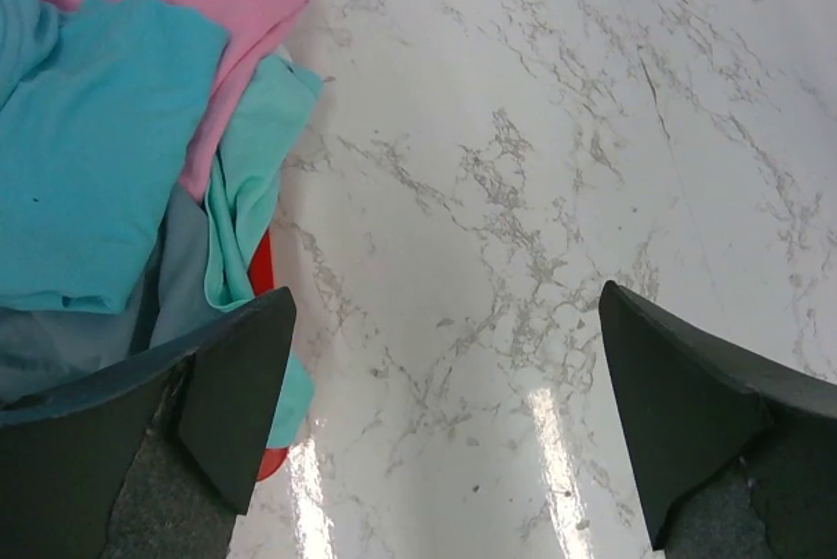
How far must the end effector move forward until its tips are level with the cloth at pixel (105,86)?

Around 18.1 centimetres.

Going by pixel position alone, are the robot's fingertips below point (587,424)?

No.

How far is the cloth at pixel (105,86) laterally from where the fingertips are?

Left 19.7 centimetres.

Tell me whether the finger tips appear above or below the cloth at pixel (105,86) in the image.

Below.

